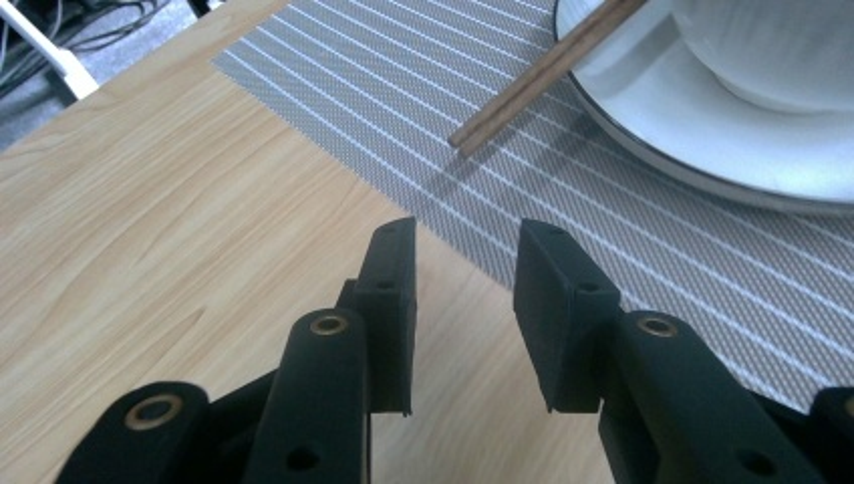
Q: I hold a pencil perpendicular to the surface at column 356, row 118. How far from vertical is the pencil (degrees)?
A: approx. 1°
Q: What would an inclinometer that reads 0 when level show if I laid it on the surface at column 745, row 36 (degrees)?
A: approx. 79°
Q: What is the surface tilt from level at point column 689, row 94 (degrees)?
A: approx. 4°
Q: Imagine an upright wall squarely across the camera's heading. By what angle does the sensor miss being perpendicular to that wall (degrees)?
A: approx. 30°
